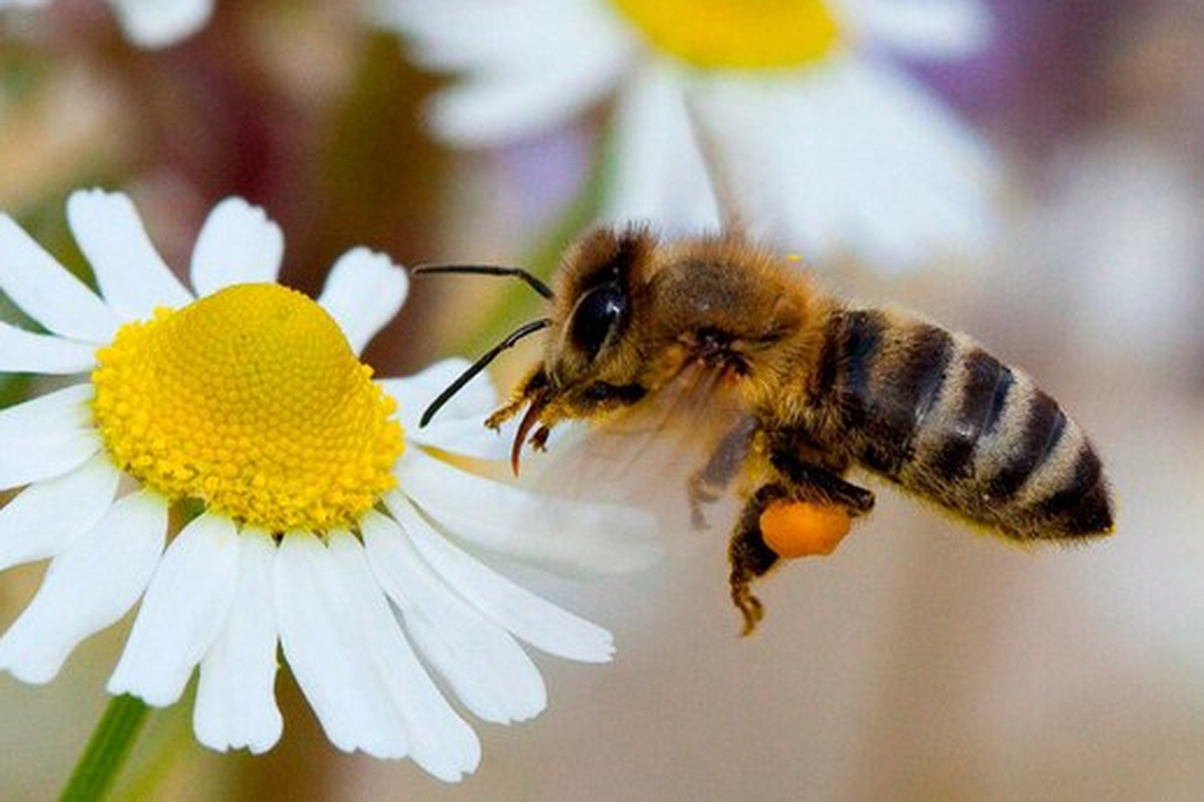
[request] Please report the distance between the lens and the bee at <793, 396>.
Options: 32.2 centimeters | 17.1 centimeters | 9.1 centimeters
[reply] 9.1 centimeters
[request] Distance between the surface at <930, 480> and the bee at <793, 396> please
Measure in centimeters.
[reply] 0.4 centimeters
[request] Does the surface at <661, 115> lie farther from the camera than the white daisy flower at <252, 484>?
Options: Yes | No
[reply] Yes
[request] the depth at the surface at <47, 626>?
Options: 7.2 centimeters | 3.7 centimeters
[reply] 7.2 centimeters
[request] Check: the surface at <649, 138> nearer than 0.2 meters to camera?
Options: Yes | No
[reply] Yes
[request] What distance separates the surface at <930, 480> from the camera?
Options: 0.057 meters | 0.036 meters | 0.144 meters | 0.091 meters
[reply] 0.091 meters
